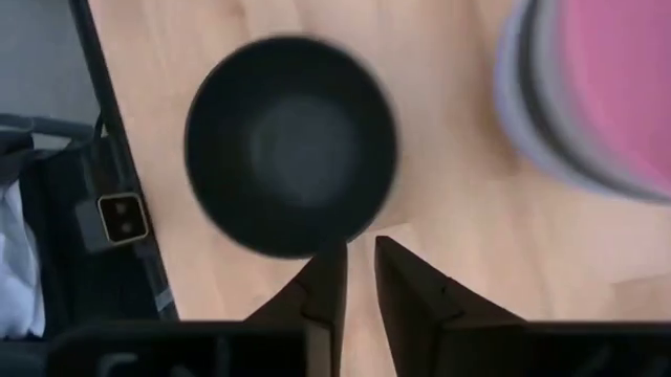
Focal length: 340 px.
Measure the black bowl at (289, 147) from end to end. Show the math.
True span ≈ 14.5 cm
Edge pixels: (290, 37), (290, 257)
Span in the image = 257 − 37 = 220 px
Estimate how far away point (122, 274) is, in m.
0.334
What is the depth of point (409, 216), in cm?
28.4
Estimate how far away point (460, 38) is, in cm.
26.3
